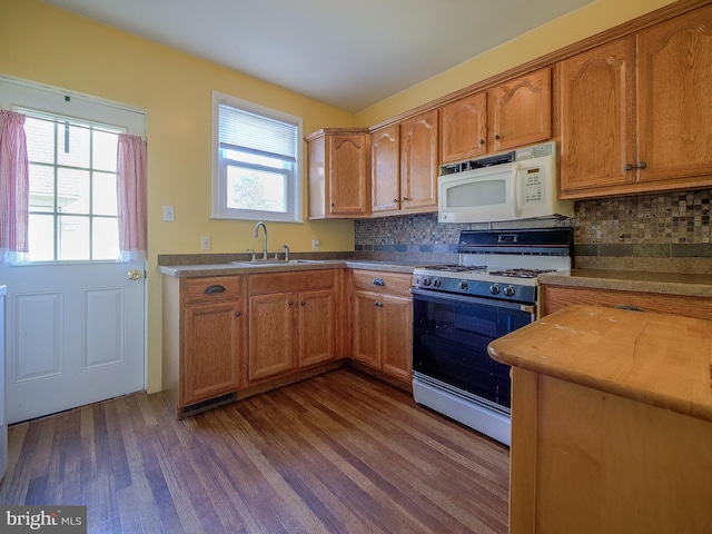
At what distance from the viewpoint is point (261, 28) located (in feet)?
7.41

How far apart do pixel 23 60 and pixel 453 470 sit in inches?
132

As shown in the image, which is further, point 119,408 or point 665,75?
point 119,408

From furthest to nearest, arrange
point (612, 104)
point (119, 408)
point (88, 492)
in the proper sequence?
1. point (119, 408)
2. point (612, 104)
3. point (88, 492)

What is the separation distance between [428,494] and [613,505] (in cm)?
106

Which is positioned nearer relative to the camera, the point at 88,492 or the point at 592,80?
the point at 88,492

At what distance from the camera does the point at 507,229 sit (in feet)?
7.87

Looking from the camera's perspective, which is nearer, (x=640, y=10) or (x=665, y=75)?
(x=665, y=75)

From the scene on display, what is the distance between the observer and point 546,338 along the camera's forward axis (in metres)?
0.77

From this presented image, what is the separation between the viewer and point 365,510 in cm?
138

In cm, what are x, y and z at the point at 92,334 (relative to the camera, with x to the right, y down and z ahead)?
(-181, 46, 227)

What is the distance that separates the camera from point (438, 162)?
8.41ft

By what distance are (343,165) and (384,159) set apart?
40 cm

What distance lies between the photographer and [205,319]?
2.17 m

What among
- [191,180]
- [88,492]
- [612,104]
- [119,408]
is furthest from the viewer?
[191,180]

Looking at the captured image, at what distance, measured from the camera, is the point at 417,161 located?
8.88 feet

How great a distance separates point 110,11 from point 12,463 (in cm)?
264

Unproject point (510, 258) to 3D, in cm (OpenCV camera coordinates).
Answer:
(111, -6, 237)

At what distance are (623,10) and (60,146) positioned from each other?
3586mm

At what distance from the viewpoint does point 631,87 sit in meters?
1.70

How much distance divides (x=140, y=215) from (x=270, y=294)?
3.59ft

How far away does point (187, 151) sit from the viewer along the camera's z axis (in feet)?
8.50

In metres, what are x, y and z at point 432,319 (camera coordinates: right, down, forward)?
(0.51, 0.36, 2.22)
